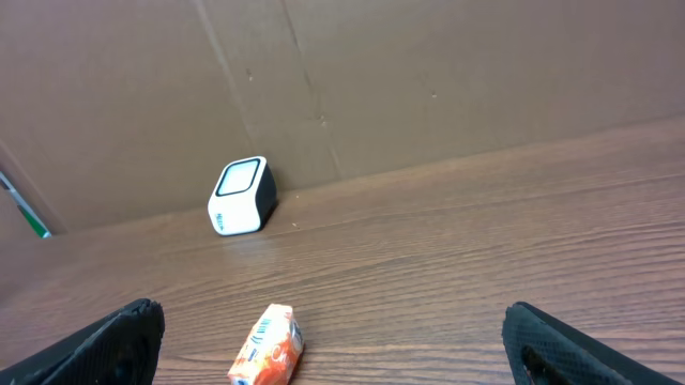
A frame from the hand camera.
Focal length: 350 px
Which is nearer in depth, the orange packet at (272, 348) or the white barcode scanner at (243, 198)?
orange packet
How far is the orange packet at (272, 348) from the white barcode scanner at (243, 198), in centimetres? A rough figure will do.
32
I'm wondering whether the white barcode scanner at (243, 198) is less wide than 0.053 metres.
no
